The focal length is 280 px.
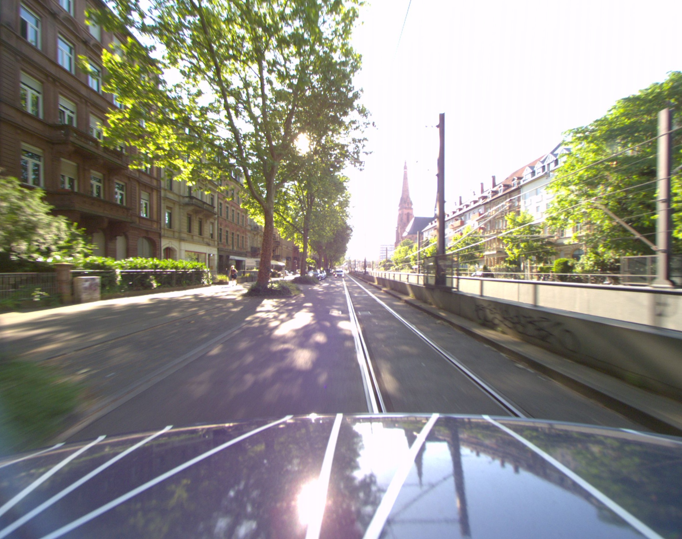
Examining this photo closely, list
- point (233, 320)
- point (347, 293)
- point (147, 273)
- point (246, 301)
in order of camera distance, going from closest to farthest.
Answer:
point (233, 320), point (246, 301), point (147, 273), point (347, 293)

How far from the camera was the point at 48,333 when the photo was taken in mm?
6834

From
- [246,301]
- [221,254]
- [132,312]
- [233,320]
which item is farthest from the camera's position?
[221,254]

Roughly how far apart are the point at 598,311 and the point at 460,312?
9.20 meters

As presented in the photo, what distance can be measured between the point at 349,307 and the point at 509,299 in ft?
42.0

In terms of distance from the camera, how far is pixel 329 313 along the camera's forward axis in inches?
417

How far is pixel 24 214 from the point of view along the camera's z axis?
29.4ft

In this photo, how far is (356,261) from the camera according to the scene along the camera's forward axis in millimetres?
72153

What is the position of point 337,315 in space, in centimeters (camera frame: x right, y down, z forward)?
(-12, 167, 1038)

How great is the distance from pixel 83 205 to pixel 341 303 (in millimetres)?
16040

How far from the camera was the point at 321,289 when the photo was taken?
2270cm

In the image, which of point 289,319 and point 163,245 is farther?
point 163,245

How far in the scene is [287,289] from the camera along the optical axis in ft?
54.3

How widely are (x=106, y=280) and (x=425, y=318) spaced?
13527 millimetres

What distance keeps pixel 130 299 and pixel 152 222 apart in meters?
13.8

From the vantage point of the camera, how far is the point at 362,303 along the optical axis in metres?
13.8

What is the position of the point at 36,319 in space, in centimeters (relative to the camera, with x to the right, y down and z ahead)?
(-905, 147, 837)

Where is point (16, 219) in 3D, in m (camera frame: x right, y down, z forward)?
(-10.00, -1.52, 8.70)

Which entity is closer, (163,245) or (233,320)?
(233,320)

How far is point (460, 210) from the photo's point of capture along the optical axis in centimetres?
7403

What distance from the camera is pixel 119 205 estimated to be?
18690mm

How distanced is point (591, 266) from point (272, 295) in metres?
30.7

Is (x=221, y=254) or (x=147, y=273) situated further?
(x=221, y=254)
